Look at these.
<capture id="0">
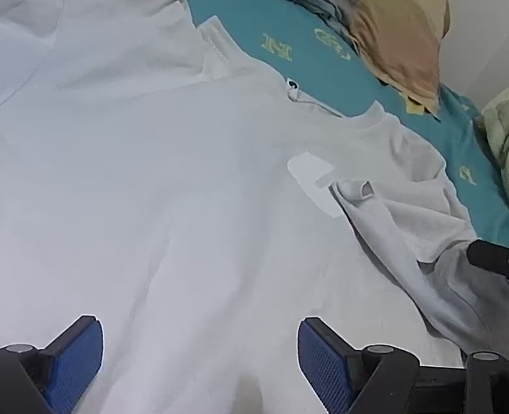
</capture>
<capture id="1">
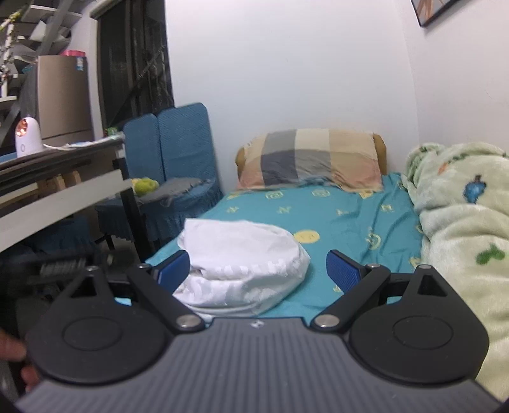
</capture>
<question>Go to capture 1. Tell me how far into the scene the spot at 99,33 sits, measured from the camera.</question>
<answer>147.4 centimeters, roughly.</answer>
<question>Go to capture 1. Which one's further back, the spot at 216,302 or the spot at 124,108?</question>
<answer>It's the spot at 124,108.</answer>
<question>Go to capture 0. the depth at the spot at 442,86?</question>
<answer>Close to 100.0 centimeters.</answer>
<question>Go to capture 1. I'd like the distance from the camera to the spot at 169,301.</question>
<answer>It's 6.5 centimeters away.</answer>
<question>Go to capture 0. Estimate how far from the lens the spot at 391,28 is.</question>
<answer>It's 86.4 centimeters away.</answer>
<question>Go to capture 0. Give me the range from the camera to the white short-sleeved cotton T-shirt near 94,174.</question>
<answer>Depth: 24.5 centimeters.</answer>
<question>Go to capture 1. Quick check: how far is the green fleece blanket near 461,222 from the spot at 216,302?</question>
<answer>Estimated: 39.8 centimeters.</answer>
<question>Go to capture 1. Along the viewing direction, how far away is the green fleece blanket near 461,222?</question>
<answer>Its depth is about 25.4 centimeters.</answer>
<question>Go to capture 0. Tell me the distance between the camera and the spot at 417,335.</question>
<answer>Its depth is about 29.9 centimeters.</answer>
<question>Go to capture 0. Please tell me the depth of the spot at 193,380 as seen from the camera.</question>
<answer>About 19.3 centimeters.</answer>
